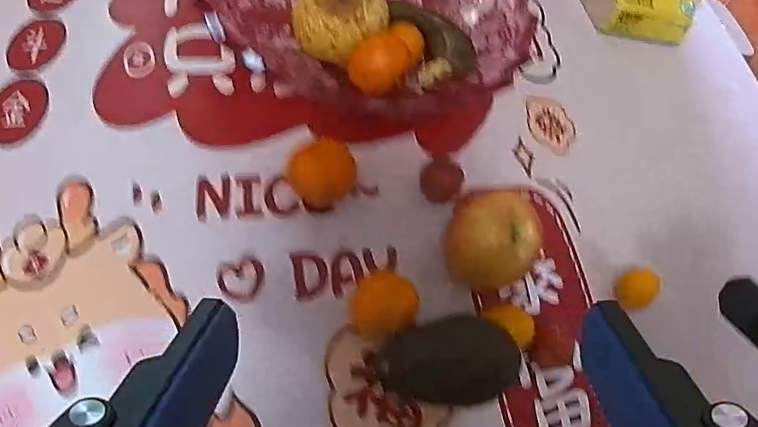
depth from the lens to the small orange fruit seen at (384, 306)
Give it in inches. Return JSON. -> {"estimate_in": 11.4}
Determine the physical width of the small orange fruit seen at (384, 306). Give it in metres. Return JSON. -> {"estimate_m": 0.040}
